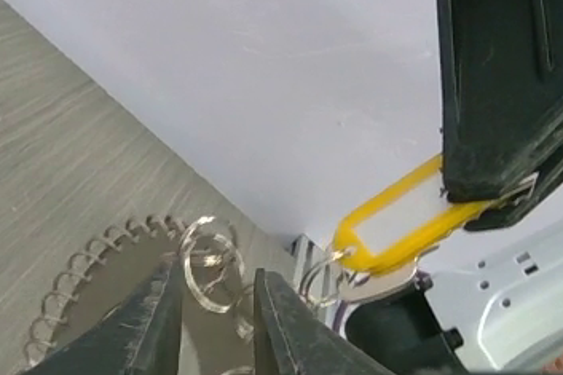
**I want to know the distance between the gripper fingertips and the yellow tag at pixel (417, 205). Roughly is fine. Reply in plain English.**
Roughly 5 cm.

